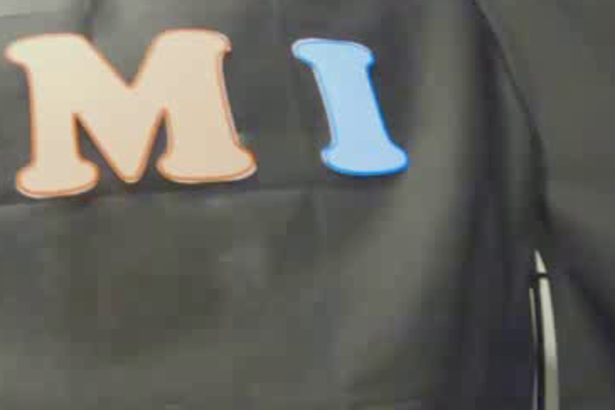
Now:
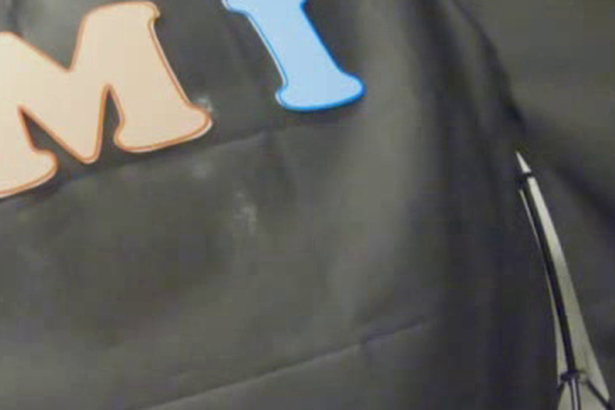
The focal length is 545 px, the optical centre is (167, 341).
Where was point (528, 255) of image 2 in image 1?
[523, 352]
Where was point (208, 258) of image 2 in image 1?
[221, 298]
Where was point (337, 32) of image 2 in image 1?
[395, 100]
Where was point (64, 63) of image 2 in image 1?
[127, 78]
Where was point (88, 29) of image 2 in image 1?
[158, 49]
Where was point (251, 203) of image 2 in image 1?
[275, 254]
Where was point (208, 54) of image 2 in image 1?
[266, 98]
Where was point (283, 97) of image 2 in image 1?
[329, 155]
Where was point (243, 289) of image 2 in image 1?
[248, 334]
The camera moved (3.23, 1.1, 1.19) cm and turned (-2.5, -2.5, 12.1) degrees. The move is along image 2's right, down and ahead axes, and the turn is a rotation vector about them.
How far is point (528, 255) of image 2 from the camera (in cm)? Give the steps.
In image 1: (523, 352)
Lens distortion: too large to triangulate
Estimated depth: about 78.5 cm
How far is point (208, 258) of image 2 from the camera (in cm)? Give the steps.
In image 1: (221, 298)
Lens distortion: too large to triangulate
Estimated depth: about 70.7 cm
